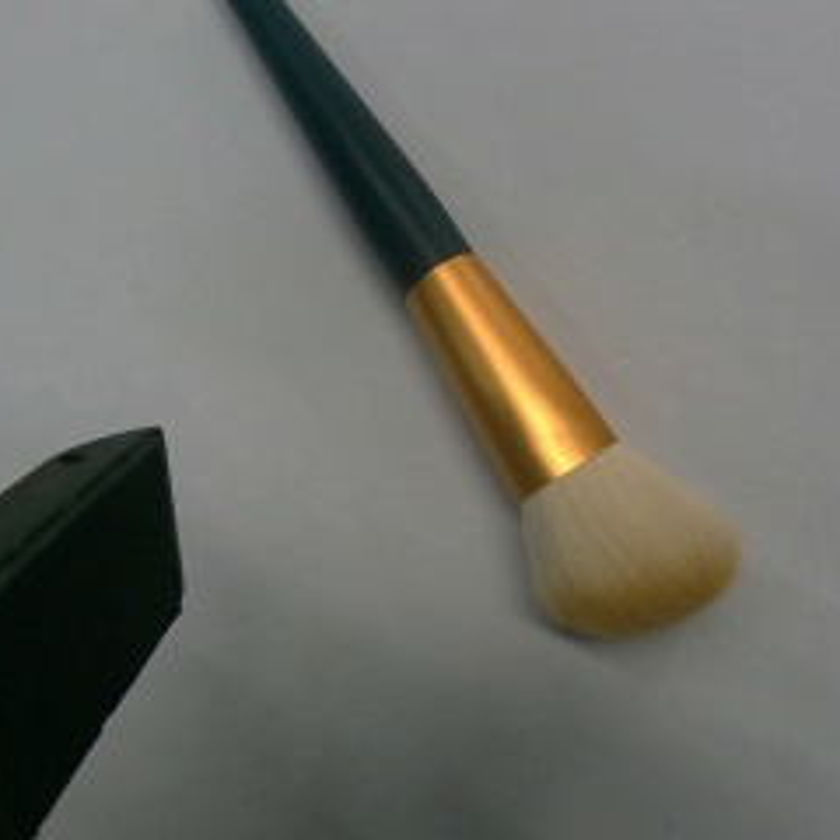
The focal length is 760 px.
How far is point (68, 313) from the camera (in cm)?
16.3
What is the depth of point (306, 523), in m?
0.154
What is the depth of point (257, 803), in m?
0.145
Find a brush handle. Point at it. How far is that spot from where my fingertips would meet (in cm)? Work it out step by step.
Where the fingertips would meet: pixel (534, 463), depth ≈ 11.2 cm
Brush handle: pixel (411, 232), depth ≈ 14.8 cm
Forward = object depth - fingertip depth = 14.8 - 11.2 = 3.6 cm
Right of the fingertips ≈ -2.1 cm
Down from the fingertips ≈ -4.3 cm
Total distance = √(forward² + right² + down²) = √(3.6² + (-2.1)² + (-4.3)²) = 6.0 cm
